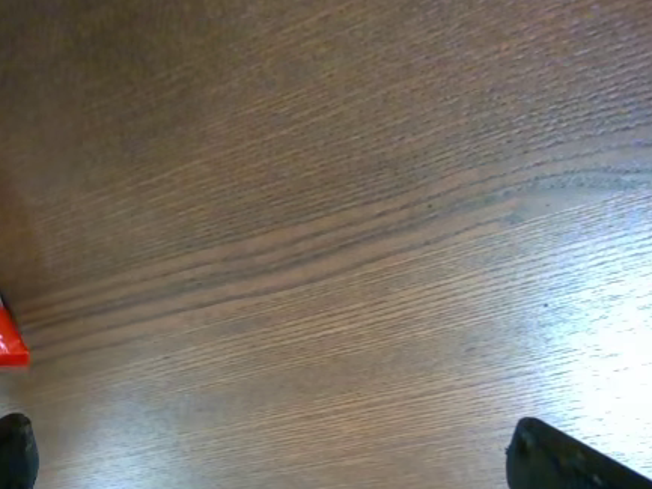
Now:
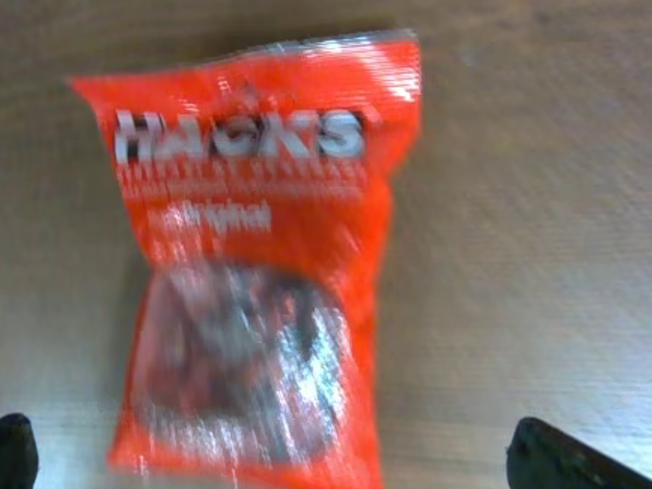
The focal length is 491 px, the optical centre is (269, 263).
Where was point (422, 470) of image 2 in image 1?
[60, 325]
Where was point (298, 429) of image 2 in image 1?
out of view
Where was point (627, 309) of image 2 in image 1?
[117, 169]
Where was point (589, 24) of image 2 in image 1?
out of view
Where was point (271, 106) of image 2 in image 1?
out of view
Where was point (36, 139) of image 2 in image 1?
out of view
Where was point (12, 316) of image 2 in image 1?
out of view
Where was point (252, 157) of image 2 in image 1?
out of view
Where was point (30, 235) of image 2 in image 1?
out of view
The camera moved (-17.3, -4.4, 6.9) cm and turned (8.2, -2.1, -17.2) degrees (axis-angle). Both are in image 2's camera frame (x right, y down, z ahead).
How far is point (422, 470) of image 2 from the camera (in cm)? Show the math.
Match in image 1: (60, 325)
Lens distortion: small
Without the rotation = (60, 325) rotated by (-8.2, 2.1, 17.2) degrees = (58, 332)
Disparity in x = 58 - 422 = -364 px
Pixels from centre = 58 - 269 = -211 px
Depth = (focal length · move right - pixels from centre · move ahead) / disparity = (491 · (-17.3) - (-211) · 6.9) / (-364) = (-8494.3 - (-1455.9)) / (-364) = -7038.4 / (-364) = 19.3 cm
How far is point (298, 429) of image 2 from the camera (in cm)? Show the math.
Match in image 1: out of view, so can't triangulate
Depth ≈ 17.8 cm
